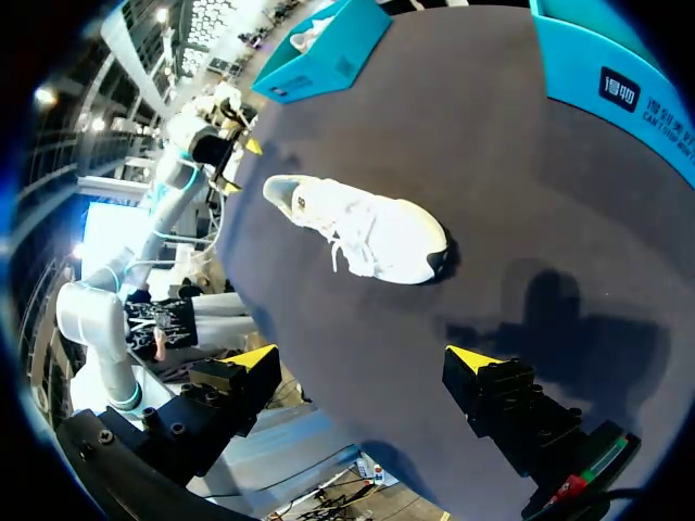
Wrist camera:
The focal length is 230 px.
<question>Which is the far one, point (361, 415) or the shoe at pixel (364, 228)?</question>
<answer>Point (361, 415) sits farther back.</answer>
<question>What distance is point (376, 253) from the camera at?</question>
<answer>Close to 0.260 meters.</answer>
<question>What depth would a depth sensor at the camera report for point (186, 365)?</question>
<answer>Estimated at 2.127 meters.</answer>
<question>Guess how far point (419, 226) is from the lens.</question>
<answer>Maybe 0.240 meters.</answer>
